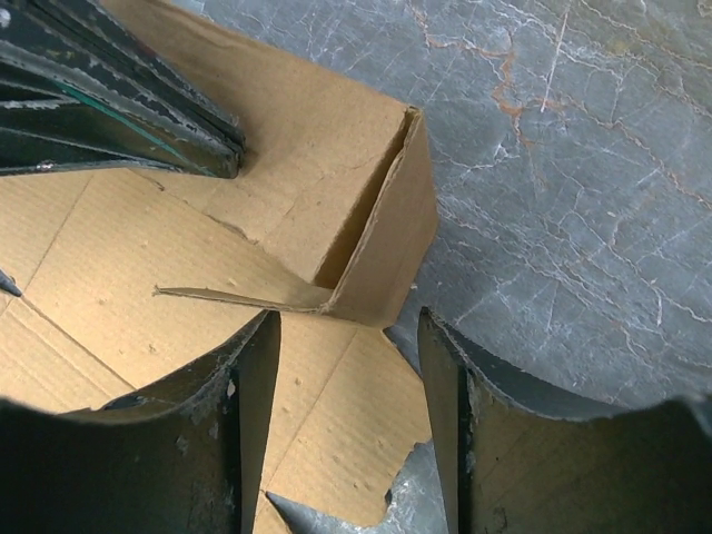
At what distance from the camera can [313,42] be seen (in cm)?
21.6

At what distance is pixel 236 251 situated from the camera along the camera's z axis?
0.678 feet

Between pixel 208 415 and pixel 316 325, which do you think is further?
pixel 316 325

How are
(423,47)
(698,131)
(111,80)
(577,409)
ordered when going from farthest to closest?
1. (423,47)
2. (698,131)
3. (111,80)
4. (577,409)

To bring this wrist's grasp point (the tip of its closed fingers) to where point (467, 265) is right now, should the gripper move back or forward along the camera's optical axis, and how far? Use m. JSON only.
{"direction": "forward", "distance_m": 0.032}

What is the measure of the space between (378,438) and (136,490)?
133 mm

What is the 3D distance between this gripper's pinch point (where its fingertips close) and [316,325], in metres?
0.045

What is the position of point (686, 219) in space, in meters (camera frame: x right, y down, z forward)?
(0.127, -0.018, 0.164)

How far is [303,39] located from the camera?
21.8cm

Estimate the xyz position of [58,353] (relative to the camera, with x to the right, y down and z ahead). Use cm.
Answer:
(-15.2, 4.4, 22.2)

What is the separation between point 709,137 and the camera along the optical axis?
16.7 cm

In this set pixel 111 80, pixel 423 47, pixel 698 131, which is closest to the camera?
pixel 111 80

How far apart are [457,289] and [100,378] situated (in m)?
0.177

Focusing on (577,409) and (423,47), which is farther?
(423,47)

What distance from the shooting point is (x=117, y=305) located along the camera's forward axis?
21.8 centimetres

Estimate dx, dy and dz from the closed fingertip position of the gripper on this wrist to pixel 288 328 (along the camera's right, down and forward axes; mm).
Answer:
(-27, 9, 45)

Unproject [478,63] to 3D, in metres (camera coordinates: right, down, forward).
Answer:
(0.056, -0.091, 0.194)

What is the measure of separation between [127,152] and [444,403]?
0.102 metres

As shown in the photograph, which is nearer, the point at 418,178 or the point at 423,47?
the point at 418,178

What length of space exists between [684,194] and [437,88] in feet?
0.356

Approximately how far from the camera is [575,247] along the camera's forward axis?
0.565 ft

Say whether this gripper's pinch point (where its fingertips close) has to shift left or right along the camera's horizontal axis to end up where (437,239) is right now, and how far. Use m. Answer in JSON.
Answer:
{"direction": "right", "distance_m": 0.038}

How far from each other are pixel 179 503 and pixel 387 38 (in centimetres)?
20.7

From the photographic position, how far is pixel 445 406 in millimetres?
109

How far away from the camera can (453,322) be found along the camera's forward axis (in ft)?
0.587

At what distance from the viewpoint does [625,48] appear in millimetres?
179

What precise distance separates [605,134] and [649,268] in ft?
0.187
